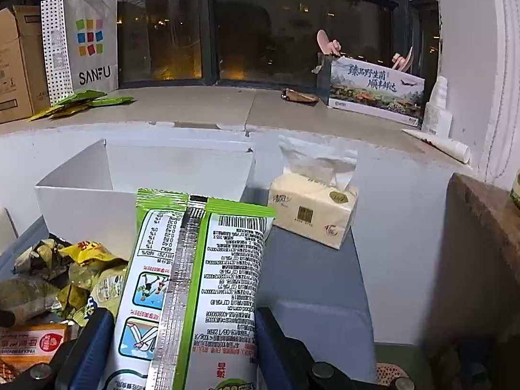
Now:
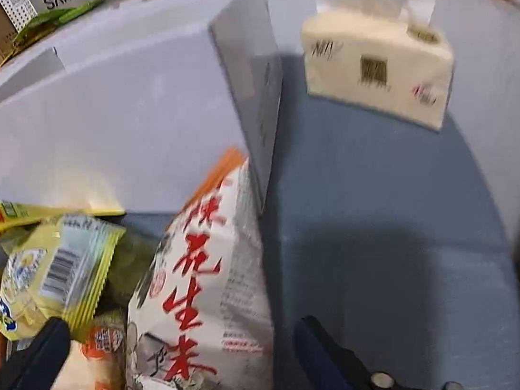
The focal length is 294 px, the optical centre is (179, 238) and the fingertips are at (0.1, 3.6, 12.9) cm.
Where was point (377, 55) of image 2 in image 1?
[308, 207]
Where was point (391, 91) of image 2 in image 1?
[313, 226]
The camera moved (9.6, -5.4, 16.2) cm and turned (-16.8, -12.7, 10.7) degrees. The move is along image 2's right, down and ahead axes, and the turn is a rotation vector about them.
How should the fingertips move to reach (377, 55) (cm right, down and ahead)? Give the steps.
Match in image 1: (308, 207)
Lens distortion: too large to triangulate
Depth ≈ 15.2 cm
Right of the camera ≈ 15.2 cm
Down from the camera ≈ -14.0 cm
From the fingertips = (right, down, depth) - fingertips = (15.2, -14.0, 15.2) - (0.1, 3.6, 12.9) = (15.1, -17.6, 2.3) cm
Between the fingers? no
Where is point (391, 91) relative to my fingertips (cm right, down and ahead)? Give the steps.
Match in image 1: (313, 226)
Lens distortion: too large to triangulate
Depth ≈ 16.6 cm
Right of the camera ≈ 17.0 cm
Down from the camera ≈ -11.8 cm
From the fingertips = (right, down, depth) - fingertips = (17.0, -11.8, 16.6) - (0.1, 3.6, 12.9) = (16.9, -15.4, 3.7) cm
Between the fingers? no
